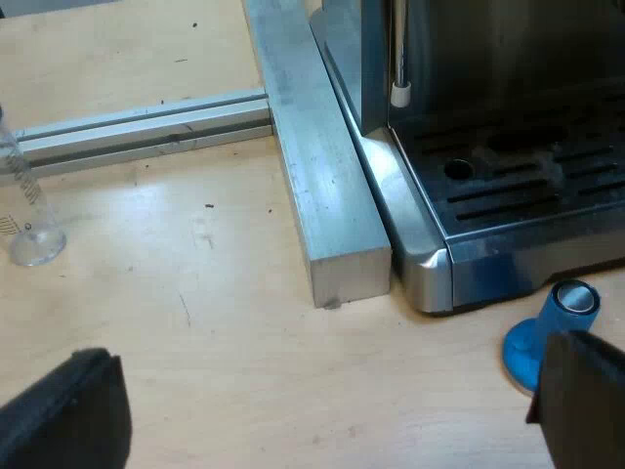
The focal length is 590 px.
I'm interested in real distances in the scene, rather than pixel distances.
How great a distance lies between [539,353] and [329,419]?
0.125 m

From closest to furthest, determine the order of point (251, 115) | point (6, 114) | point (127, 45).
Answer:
point (251, 115) → point (6, 114) → point (127, 45)

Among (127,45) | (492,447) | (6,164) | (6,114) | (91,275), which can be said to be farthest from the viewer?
(127,45)

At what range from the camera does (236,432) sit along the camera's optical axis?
34.4 cm

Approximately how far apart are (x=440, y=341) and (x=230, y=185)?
21.1cm

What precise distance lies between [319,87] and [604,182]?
8.61 inches

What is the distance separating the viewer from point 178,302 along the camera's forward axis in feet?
1.330

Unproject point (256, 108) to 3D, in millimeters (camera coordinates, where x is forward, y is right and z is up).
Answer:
(488, -53, 116)

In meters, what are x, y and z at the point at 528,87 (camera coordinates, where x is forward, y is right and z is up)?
(0.429, 0.150, 0.117)

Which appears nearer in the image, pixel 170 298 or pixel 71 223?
pixel 170 298

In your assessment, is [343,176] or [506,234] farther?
[343,176]

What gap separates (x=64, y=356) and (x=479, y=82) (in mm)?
334

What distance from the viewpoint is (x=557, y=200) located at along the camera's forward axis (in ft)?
1.205

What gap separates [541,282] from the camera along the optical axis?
37.8 cm

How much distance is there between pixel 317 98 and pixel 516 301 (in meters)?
0.211

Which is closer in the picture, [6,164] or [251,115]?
[6,164]

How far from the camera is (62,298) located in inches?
16.29

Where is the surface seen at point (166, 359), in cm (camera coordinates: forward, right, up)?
(37.8, -9.8, -7.0)

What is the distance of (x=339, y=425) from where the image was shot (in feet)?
1.124

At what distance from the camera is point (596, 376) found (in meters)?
0.098

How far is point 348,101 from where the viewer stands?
1.488 feet

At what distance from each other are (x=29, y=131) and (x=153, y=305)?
207 millimetres

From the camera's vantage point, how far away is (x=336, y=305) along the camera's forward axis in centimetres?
39.4
